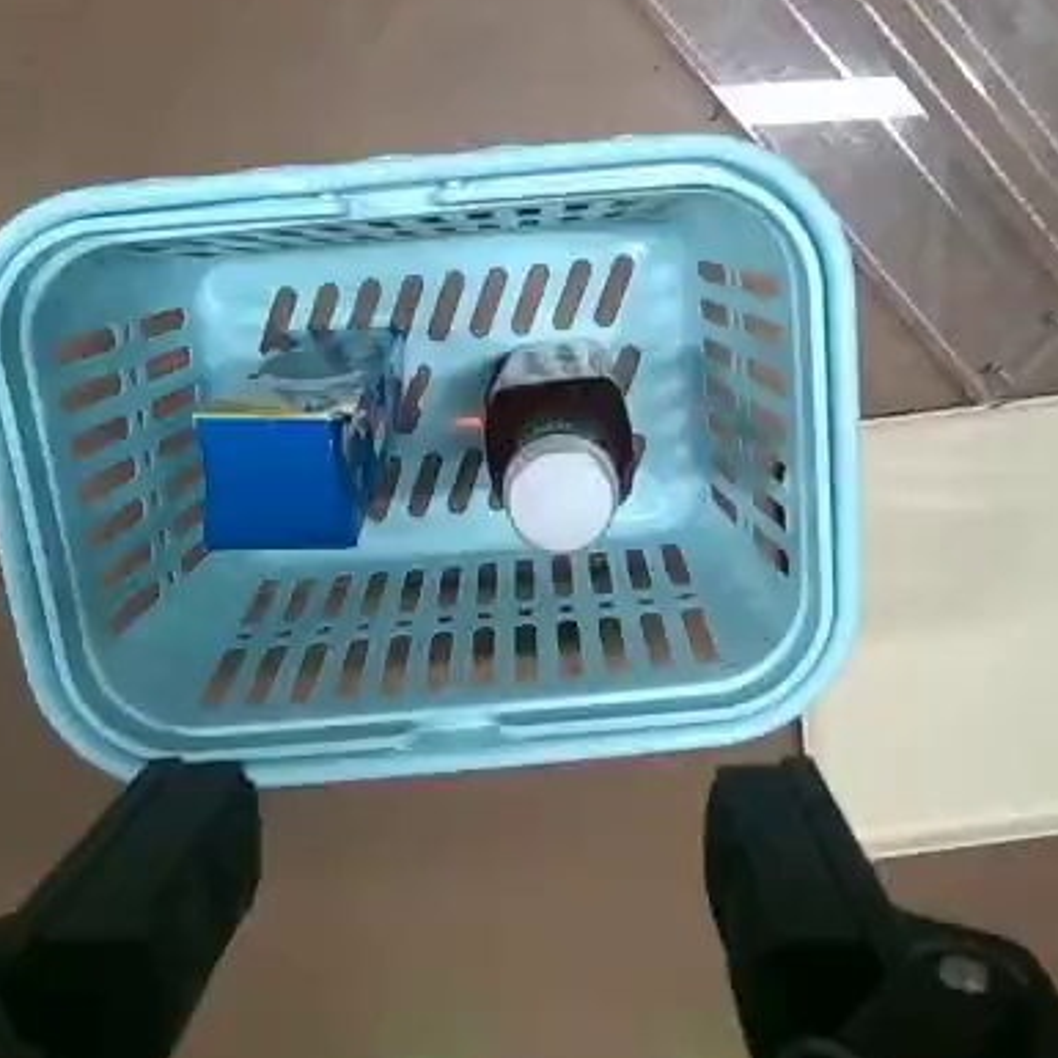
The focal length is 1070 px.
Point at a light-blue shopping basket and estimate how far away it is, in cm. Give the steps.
Pixel: (405, 185)
Endpoints: (391, 157), (447, 773)
Size in pixels = sqrt((447 - 391)**2 + (773 - 157)**2) = 619 px
Real size ~ 23.3 cm
Depth = focal length * real size / size in pixels = 1070 * 23.3 / 619 = 40.3 cm
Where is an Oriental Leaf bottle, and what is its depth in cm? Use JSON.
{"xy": [561, 454], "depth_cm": 36.8}
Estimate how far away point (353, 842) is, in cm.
62.8
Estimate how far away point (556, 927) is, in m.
0.644
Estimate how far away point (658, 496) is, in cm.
57.7
